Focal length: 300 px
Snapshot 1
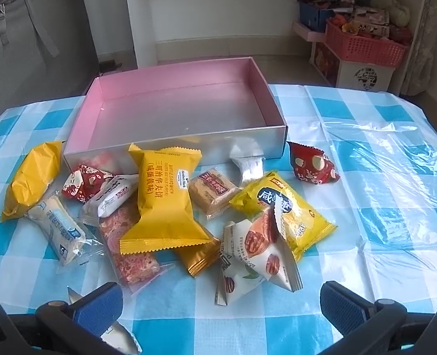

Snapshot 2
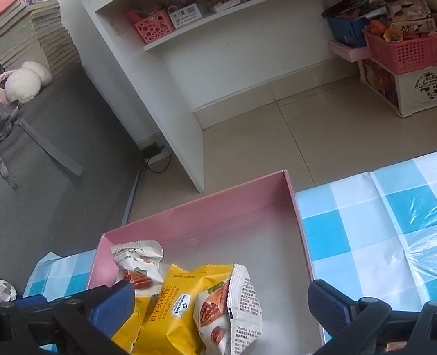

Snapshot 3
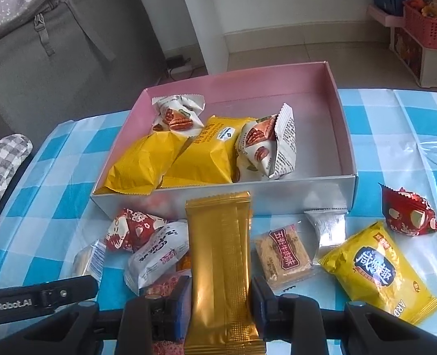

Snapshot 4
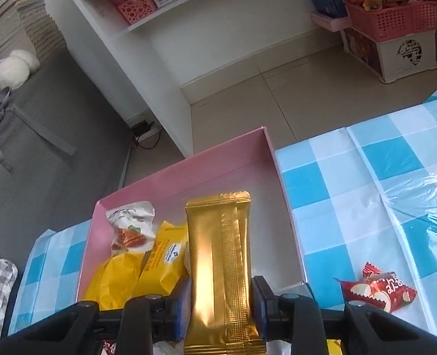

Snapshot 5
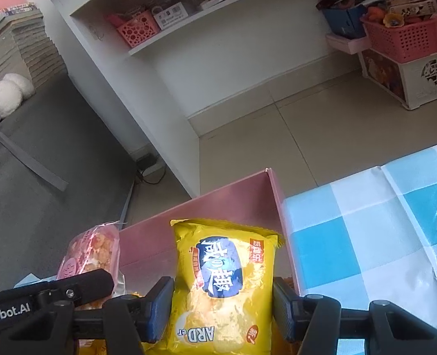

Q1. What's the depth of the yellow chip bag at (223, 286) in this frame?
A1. 0.122 metres

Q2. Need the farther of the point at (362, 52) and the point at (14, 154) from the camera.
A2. the point at (362, 52)

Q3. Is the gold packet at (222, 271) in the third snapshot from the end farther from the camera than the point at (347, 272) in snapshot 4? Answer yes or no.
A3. no

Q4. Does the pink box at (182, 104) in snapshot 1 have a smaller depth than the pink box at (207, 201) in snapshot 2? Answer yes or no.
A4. no

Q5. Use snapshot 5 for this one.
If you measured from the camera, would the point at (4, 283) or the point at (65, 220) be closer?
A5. the point at (4, 283)

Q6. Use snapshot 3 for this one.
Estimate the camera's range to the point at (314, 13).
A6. 1.087 metres

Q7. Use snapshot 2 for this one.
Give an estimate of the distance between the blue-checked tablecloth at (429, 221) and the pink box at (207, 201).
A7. 0.241 metres

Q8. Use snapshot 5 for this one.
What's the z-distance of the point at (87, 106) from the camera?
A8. 0.990 metres

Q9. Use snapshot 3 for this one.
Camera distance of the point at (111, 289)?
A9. 0.263 metres

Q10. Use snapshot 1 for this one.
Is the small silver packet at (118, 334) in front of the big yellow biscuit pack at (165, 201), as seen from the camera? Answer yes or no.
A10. yes

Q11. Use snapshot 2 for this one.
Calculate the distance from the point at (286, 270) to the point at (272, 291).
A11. 0.025 metres

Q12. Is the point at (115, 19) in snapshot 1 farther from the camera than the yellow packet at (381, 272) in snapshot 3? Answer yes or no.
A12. yes

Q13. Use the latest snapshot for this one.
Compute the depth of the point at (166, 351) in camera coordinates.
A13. 0.108 metres

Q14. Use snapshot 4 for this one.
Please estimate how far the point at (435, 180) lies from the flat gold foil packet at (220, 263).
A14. 0.249 metres

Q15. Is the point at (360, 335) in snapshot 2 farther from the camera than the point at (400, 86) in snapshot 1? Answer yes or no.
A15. no

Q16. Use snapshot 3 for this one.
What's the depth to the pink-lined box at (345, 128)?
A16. 0.262 metres

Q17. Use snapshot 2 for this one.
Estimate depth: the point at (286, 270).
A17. 0.278 metres

